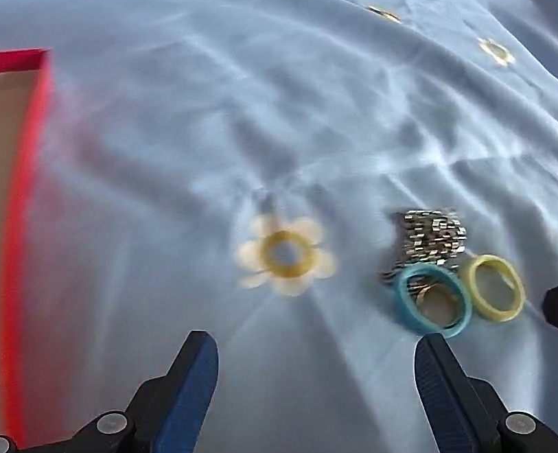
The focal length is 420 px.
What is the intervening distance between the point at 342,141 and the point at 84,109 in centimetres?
14.9

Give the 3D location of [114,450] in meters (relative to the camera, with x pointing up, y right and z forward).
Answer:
(-0.042, -0.032, 0.068)

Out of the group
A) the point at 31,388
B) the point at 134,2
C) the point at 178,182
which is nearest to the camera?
the point at 31,388

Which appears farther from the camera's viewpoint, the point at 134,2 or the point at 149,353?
the point at 134,2

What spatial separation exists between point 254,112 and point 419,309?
138 mm

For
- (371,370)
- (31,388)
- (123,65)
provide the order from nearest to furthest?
1. (31,388)
2. (371,370)
3. (123,65)

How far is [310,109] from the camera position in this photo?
24.4 cm

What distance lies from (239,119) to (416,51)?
0.156 m

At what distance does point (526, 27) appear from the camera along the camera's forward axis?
0.442 m

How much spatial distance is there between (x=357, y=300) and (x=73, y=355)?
0.123 metres

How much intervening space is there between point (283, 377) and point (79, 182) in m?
0.132

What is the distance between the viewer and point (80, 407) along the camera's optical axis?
13.5 cm

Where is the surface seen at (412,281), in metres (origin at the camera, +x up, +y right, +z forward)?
(-0.026, 0.063, 0.193)

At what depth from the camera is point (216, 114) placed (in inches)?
8.96

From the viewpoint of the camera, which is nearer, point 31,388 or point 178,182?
point 31,388

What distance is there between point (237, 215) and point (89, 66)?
0.138 meters

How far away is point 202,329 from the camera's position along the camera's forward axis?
0.162m

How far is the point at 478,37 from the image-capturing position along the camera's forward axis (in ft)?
1.193

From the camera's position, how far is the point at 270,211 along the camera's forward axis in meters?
0.204

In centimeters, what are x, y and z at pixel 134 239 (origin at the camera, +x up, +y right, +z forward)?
(-0.5, -6.4, 18.0)

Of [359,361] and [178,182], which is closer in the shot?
[359,361]

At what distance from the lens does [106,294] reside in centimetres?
16.3

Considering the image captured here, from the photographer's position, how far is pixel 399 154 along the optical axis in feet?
0.789
